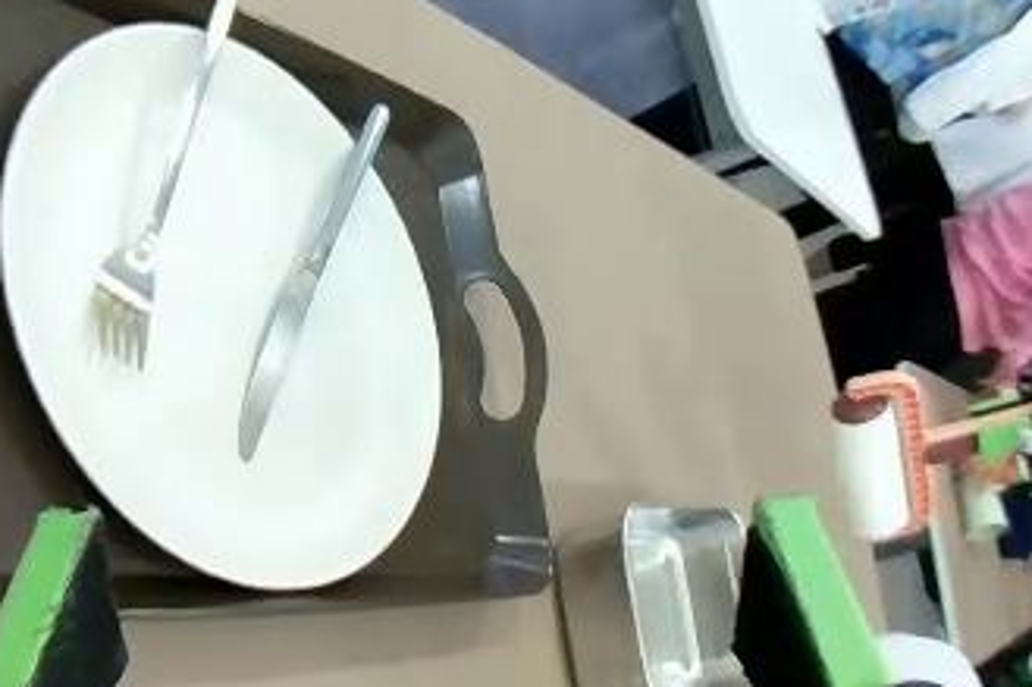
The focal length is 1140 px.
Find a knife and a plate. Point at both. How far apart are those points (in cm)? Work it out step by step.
Knife: pixel (293, 302), depth: about 52.3 cm
Plate: pixel (299, 516), depth: about 47.5 cm
Difference across the image: about 8.9 cm
Depth difference = 52.3 - 47.5 = 4.8 cm
Distance = sqrt(difference across the image^2 + depth difference^2) = sqrt(8.9^2 + 4.8^2) = 10.1 cm
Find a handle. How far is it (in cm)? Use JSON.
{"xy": [221, 10], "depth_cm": 51.3}
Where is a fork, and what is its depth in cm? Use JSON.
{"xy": [123, 287], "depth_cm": 45.0}
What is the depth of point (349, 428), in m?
0.524
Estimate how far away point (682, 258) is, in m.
0.958
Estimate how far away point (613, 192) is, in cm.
88.9
